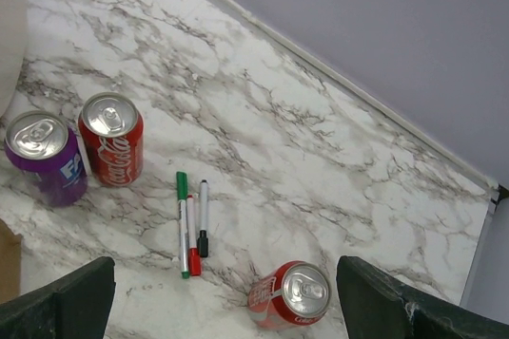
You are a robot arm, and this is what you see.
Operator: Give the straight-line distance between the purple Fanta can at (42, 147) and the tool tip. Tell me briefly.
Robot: I estimate 11 in.
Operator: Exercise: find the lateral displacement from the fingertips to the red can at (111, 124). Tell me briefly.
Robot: I'd say 5 in left.
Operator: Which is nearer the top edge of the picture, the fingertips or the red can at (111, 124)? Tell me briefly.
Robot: The red can at (111, 124) is nearer the top of the picture than the fingertips.
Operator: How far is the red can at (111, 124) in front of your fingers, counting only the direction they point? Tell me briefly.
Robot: Approximately 9 in.
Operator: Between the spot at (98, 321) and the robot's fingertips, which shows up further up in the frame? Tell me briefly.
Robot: In the frame, the robot's fingertips appear further up.
